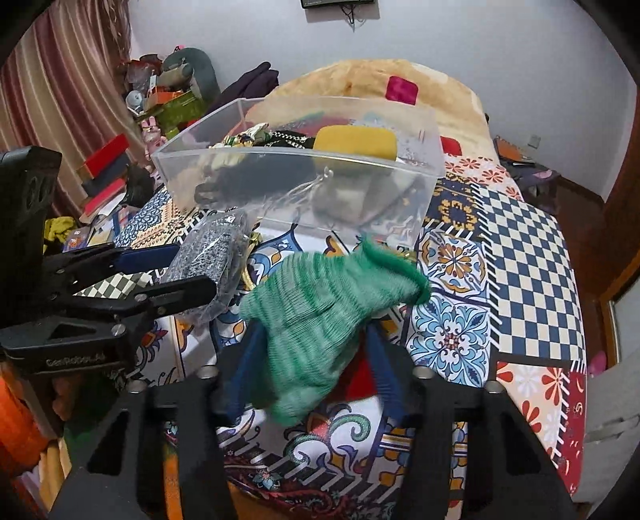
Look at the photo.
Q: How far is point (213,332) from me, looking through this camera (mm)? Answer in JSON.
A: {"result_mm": 156}
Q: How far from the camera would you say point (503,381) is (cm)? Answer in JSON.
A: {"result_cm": 11.4}
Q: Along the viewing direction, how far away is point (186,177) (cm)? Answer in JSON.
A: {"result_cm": 20.2}
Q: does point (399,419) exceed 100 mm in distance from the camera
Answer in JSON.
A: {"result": false}
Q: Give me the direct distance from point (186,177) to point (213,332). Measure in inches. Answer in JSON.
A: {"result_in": 5.8}
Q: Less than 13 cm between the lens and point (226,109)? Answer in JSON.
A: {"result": false}
